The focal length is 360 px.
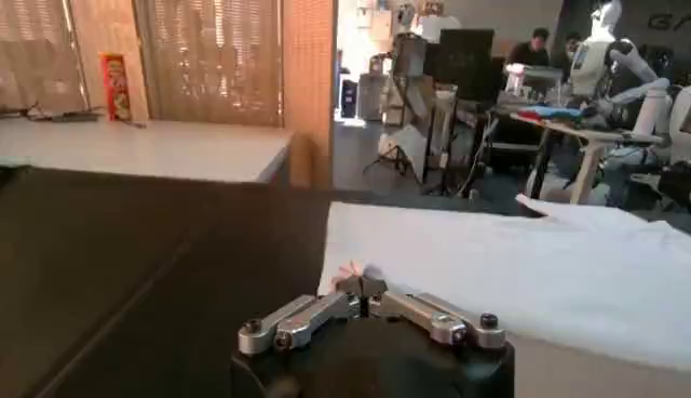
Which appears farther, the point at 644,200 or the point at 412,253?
the point at 644,200

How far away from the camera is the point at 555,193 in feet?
8.519

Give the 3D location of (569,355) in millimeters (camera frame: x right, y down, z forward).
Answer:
(200, 138, 312)

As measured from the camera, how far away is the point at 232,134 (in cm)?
110.9

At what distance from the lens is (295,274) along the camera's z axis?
1.374 ft

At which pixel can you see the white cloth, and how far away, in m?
[519, 270], 0.441 m

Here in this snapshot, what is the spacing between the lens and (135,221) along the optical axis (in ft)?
1.705

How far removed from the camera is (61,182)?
2.109 feet

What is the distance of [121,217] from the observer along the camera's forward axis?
0.525 metres

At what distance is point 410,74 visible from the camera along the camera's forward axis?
3114 mm

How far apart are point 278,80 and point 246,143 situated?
40.6cm

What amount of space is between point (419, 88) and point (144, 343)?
377.5 cm

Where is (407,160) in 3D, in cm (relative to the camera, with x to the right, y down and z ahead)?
(69.9, -41.7, 385.4)

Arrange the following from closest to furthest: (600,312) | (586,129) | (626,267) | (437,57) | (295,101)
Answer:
(600,312), (626,267), (295,101), (586,129), (437,57)

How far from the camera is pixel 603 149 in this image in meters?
1.665

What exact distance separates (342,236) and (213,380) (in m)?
0.268

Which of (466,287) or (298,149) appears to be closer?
(466,287)

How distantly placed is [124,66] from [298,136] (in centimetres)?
63.6
